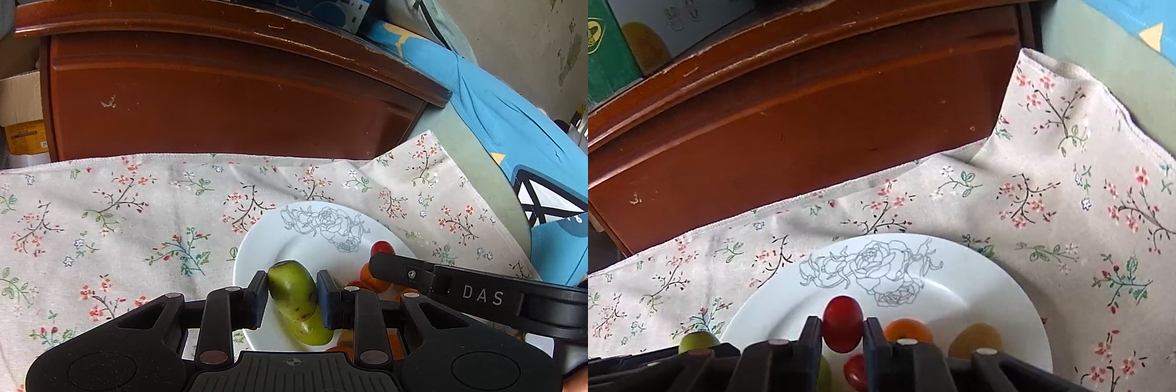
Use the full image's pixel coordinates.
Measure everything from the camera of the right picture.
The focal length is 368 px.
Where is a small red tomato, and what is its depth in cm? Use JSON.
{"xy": [842, 323], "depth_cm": 13.5}
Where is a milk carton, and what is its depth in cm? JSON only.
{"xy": [598, 7], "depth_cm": 18.1}
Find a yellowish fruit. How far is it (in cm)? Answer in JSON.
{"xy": [975, 340], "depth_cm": 16.8}
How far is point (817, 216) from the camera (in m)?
0.313
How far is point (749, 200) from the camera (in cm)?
32.7
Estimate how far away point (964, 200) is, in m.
0.265
